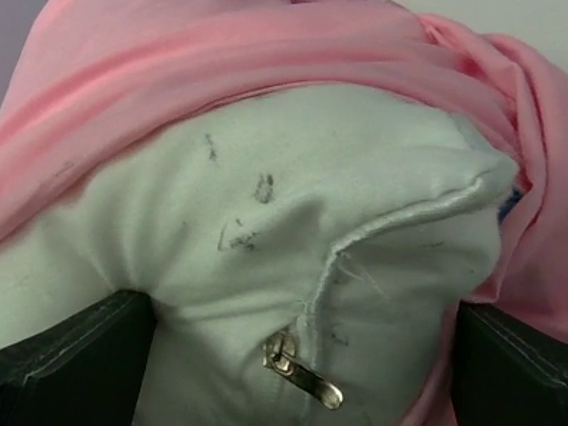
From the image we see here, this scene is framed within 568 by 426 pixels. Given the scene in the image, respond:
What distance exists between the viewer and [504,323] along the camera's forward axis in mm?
109

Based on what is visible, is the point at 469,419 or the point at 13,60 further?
the point at 13,60

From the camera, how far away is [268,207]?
110mm

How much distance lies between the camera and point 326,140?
11.3 centimetres

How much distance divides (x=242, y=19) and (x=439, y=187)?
68 millimetres

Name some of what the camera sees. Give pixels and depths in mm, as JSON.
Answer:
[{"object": "pillow", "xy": [268, 229], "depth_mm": 109}]

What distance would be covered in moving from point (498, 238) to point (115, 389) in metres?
0.087

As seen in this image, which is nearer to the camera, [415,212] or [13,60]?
[415,212]

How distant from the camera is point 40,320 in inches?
4.90

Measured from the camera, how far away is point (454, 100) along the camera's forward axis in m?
0.127

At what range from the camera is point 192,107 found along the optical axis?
0.122m

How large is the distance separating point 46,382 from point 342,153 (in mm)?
67

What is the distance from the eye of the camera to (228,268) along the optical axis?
11.4 centimetres

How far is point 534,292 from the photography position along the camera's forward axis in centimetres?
13.3

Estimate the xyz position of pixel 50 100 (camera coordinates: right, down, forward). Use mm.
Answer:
(-59, -28, 143)

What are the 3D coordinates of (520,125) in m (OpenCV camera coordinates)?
(0.056, -0.021, 0.132)

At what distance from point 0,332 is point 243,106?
73mm
